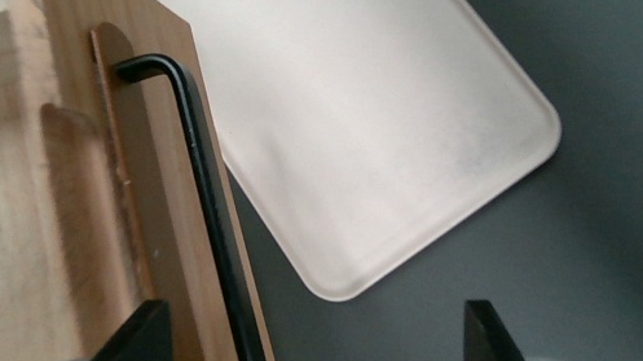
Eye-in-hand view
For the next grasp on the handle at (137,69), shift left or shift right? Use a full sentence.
Measured against the claw, the handle at (137,69) lies left.

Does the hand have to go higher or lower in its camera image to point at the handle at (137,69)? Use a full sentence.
To point straight at the handle at (137,69), the robot's hand shifts in its camera picture up.

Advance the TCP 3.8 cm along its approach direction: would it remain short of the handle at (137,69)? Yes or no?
Yes

